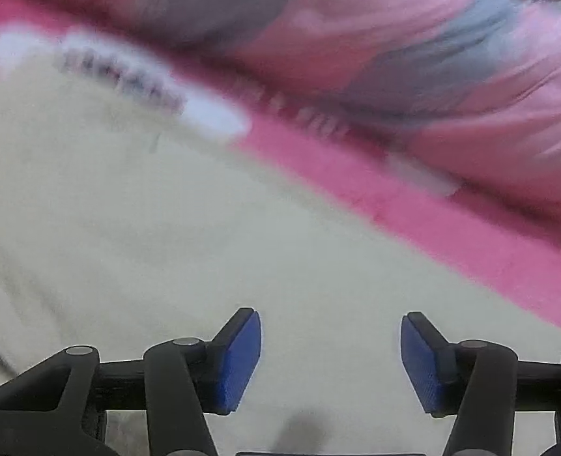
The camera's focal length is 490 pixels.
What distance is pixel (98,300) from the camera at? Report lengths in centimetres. 17.2
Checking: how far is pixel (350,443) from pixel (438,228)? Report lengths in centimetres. 29.6
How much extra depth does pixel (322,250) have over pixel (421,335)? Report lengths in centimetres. 16.9
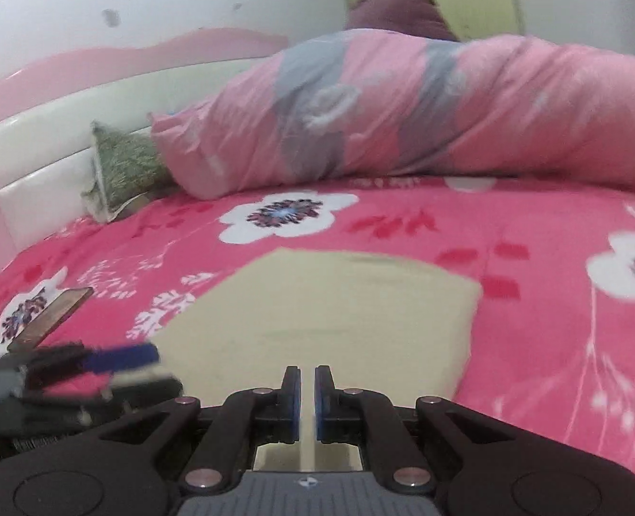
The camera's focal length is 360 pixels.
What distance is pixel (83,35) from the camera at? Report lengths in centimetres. 80.8
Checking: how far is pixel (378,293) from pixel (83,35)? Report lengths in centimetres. 123.2
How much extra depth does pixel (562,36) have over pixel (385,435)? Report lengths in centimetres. 136.1
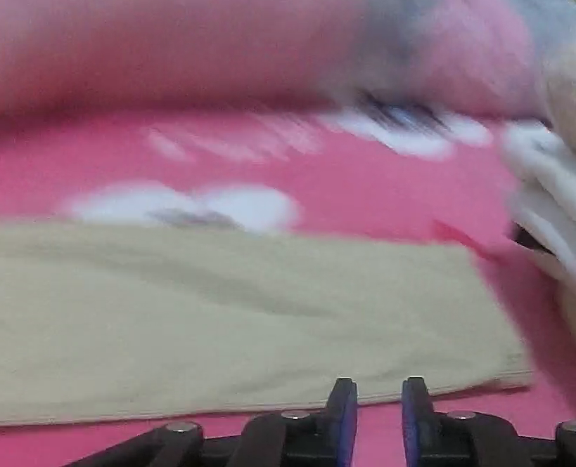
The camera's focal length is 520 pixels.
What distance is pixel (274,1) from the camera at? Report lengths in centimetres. 57.3
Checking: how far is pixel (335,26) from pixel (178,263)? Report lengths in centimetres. 38.1
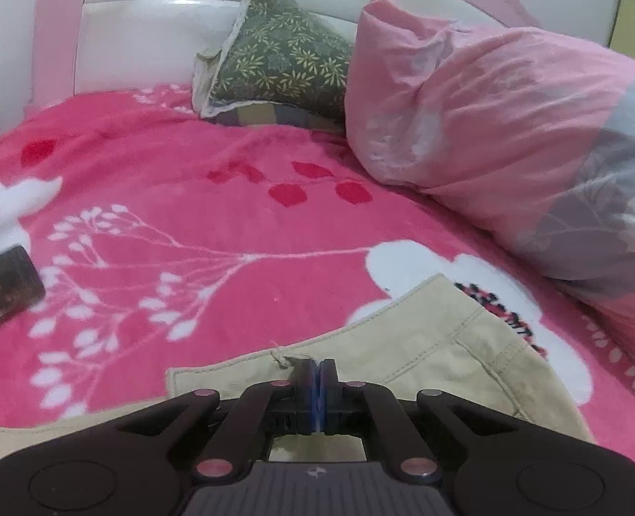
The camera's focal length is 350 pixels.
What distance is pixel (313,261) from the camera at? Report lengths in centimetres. 28.4
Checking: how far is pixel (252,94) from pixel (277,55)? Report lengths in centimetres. 7.1
